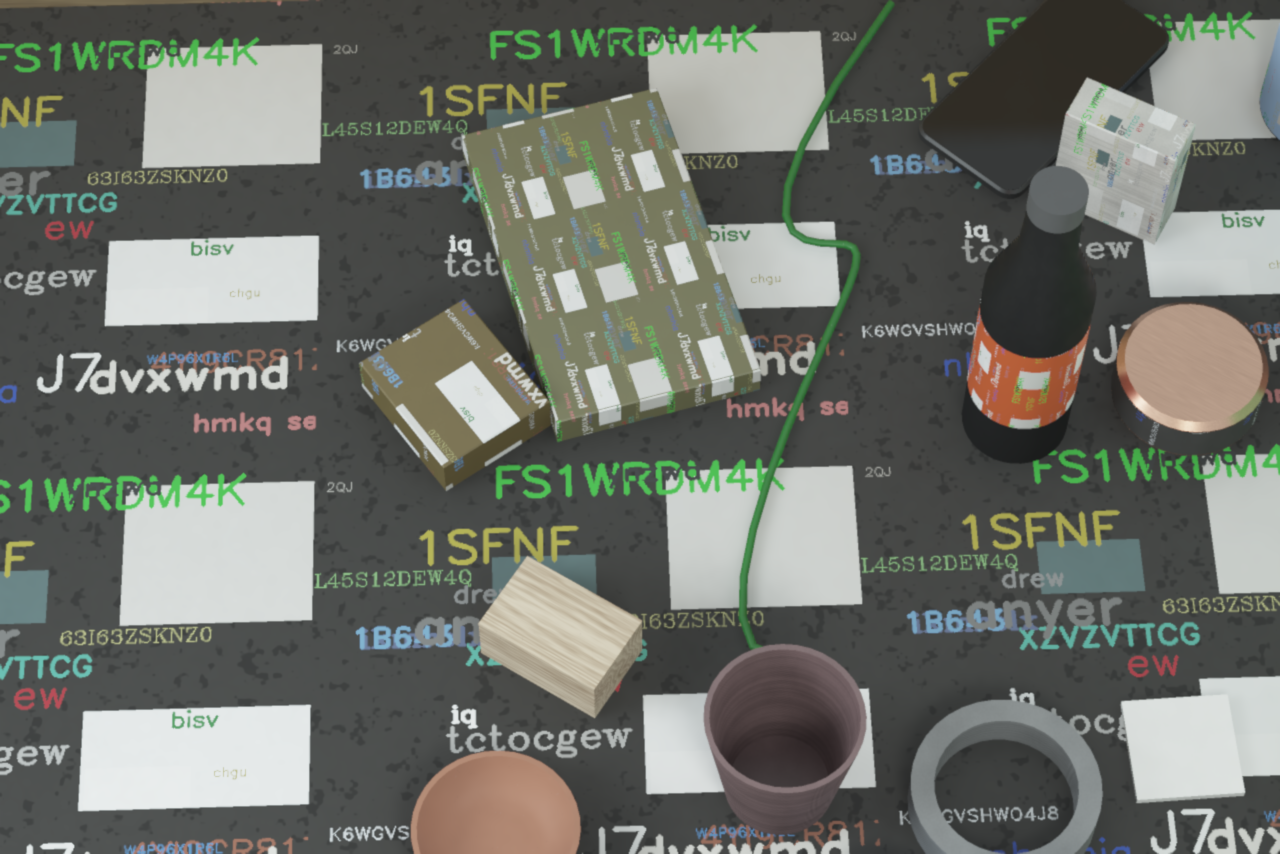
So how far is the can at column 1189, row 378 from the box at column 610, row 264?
~0.33 metres

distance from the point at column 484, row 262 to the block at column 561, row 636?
~0.27 metres

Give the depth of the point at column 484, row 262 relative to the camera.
~1.94 metres

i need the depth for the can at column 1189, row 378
~1.86 metres

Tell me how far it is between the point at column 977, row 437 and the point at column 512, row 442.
~0.26 metres

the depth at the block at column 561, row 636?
~1.78 metres

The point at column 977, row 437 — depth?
~1.87 metres

